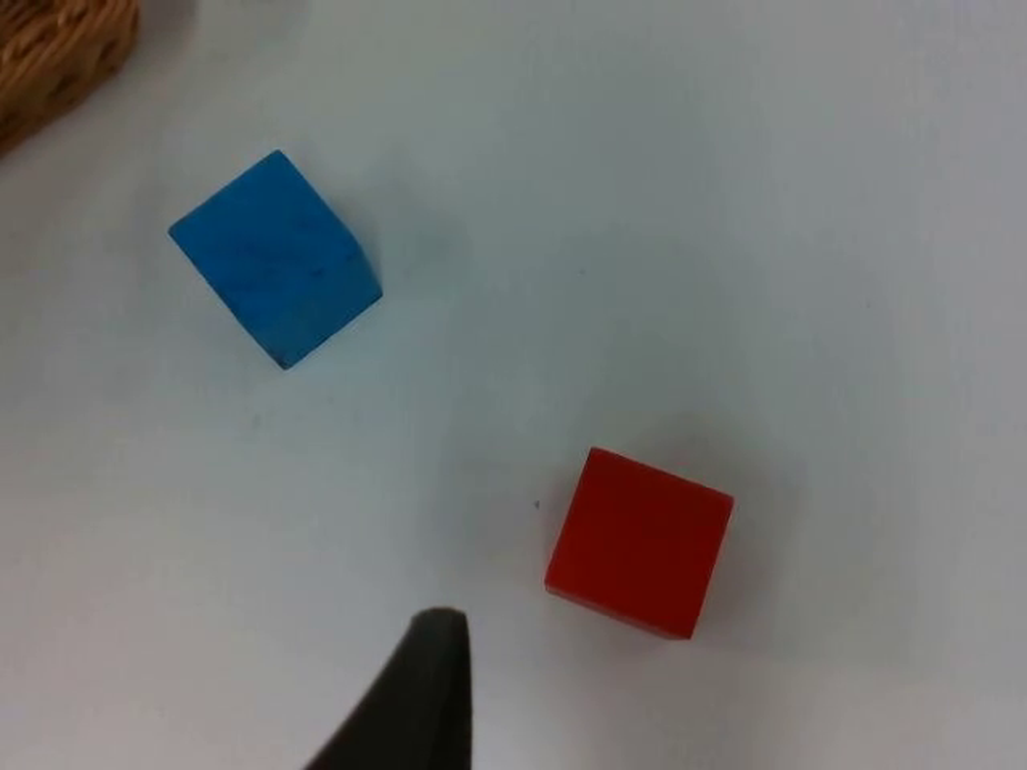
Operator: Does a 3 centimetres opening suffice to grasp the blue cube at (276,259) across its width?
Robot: No
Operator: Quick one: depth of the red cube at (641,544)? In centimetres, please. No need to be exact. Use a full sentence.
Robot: In camera coordinates, the red cube at (641,544) has a depth of 31 centimetres.
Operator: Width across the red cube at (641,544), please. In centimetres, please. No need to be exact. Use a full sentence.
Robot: From the image, the width of the red cube at (641,544) is estimated at 5 centimetres.
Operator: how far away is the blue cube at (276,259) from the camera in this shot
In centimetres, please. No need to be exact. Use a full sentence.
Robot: From where the picture was taken, the blue cube at (276,259) is about 34 centimetres away.
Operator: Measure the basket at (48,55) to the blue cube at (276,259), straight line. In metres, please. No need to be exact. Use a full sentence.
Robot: The basket at (48,55) and the blue cube at (276,259) are 0.11 metres apart.
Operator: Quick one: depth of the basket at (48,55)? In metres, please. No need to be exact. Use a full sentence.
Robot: Looking through the camera, the basket at (48,55) is about 0.35 metres away.
